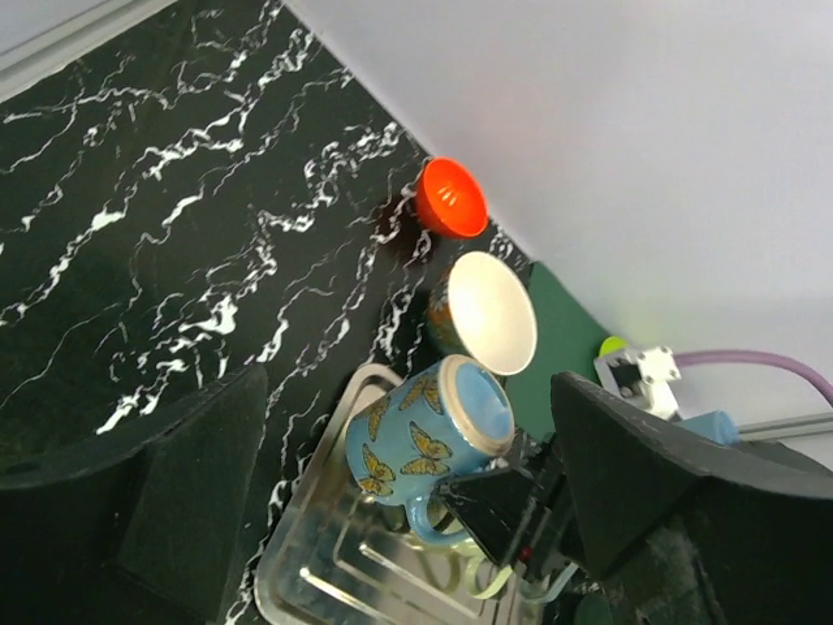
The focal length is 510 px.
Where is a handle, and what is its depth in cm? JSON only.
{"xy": [418, 507], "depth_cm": 38.9}
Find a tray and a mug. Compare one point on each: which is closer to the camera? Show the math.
Tray: pixel (331, 567), depth: about 45.2 cm
Mug: pixel (437, 429), depth: about 35.4 cm
Compare the depths: 35.4 < 45.2
Closer to the camera: mug
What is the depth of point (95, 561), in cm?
6.8
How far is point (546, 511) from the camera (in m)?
0.306
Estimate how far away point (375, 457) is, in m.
0.388
